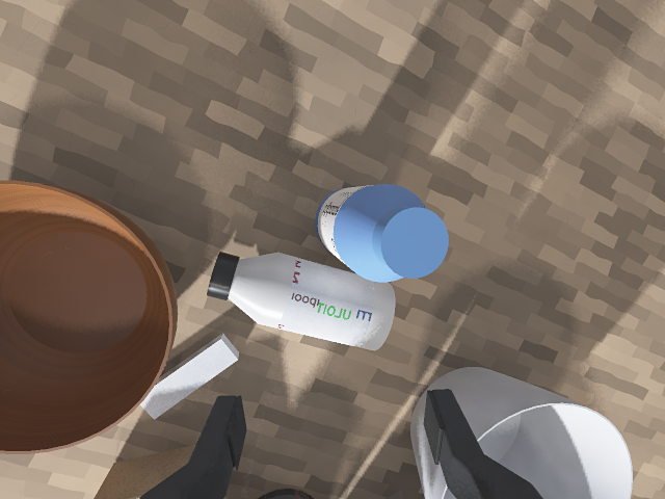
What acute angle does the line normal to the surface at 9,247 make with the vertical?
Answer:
41 deg
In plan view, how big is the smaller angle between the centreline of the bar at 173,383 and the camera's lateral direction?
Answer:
34 deg
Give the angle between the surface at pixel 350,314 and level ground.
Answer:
5 deg
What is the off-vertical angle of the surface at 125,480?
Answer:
0 deg
